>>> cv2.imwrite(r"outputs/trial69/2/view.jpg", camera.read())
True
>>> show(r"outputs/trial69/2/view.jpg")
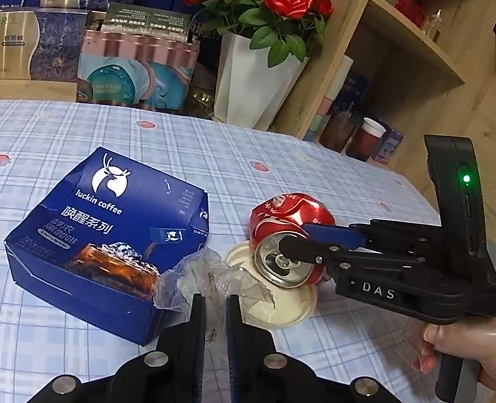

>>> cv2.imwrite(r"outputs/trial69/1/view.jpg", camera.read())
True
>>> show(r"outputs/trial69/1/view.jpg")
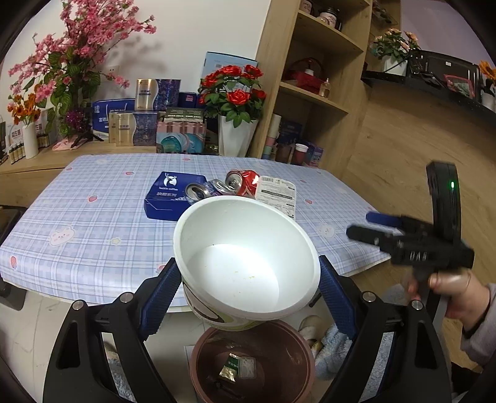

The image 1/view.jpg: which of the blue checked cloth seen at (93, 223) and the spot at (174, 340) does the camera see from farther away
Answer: I think the spot at (174, 340).
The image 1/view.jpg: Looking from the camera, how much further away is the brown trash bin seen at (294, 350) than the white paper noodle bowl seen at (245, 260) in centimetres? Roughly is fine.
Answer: That's about 21 centimeters.
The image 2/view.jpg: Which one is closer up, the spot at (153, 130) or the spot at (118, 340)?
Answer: Looks like the spot at (118, 340).
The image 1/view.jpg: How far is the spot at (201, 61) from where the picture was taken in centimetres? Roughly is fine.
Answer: Around 79 centimeters.
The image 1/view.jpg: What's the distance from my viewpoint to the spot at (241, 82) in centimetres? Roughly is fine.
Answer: 59 centimeters, roughly.
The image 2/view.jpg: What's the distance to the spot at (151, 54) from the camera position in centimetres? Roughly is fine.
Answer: The spot at (151, 54) sits about 42 centimeters away.
